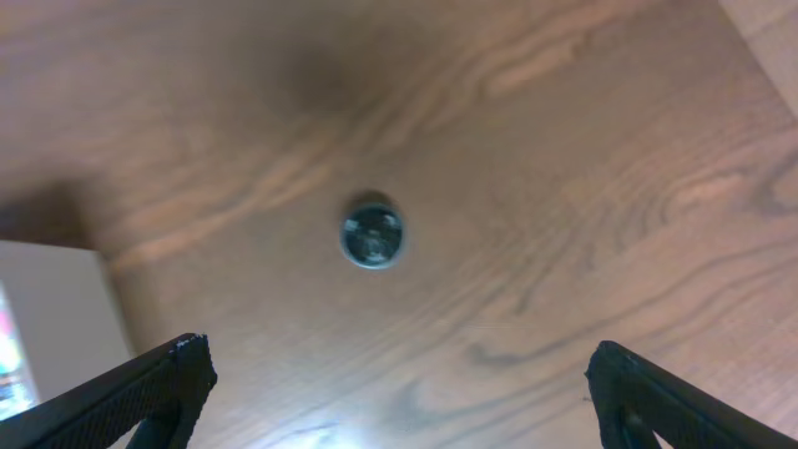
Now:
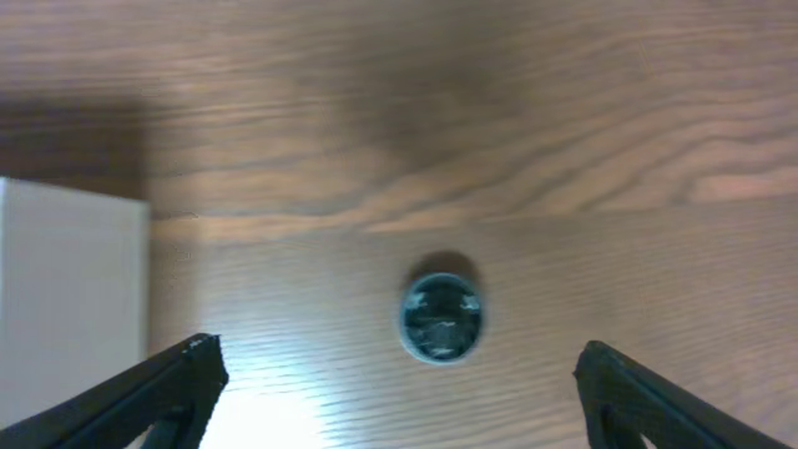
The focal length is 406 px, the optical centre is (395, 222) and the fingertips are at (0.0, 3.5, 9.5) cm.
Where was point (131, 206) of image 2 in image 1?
[87, 253]
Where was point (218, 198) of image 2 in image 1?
[148, 226]
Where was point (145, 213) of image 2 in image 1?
[99, 258]
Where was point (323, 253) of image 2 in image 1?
[245, 234]
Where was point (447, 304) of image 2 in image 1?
[374, 224]
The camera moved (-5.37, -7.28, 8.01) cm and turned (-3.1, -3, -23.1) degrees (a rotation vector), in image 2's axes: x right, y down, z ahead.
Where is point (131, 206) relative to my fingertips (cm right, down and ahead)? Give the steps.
In image 1: (87, 253)
Lens distortion: small
With the camera's turn undone = (87, 253) rotated by (3.1, 3, 23.1) degrees = (134, 116)
Parallax in y = 116 − 206 = -90 px
Pixels from centre = 116 − 222 = -106 px
Depth = (focal length × move down − pixels from centre × move ahead) / parallax = (406 × (-7.28) − (-106) × 8.01) / (-90) = (-2955.68 − (-849.06)) / (-90) = -2106.62 / (-90) = 23.4 cm
Right of the camera ≈ -15.4 cm
Down from the camera ≈ -1.0 cm
Offset = (right, down, depth) − fingertips = (-15.4, -1.0, 23.4) − (0.0, 3.5, 9.5) = (-15.4, -4.5, 13.9) cm
Between the fingers? no
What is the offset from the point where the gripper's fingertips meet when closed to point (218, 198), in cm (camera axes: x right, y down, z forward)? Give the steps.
In image 1: (148, 226)
Lens distortion: small
With the camera's turn undone = (148, 226) rotated by (3.1, 3, 23.1) degrees = (196, 114)
Parallax in y = 114 − 198 = -84 px
Pixels from centre = 114 − 222 = -108 px
Depth = (focal length × move down − pixels from centre × move ahead) / parallax = (406 × (-7.28) − (-108) × 8.01) / (-84) = (-2955.68 − (-865.08)) / (-84) = -2090.6 / (-84) = 24.9 cm
Right of the camera = (x − centre x) × depth / focal length = (218 − 395) × 24.9 / 406 = -10.9 cm
Down from the camera = (y − centre y) × depth / focal length = (198 − 222) × 24.9 / 406 = -1.5 cm
Offset = (right, down, depth) − fingertips = (-10.9, -1.5, 24.9) − (0.0, 3.5, 9.5) = (-10.9, -5.0, 15.4) cm
Between the fingers? no
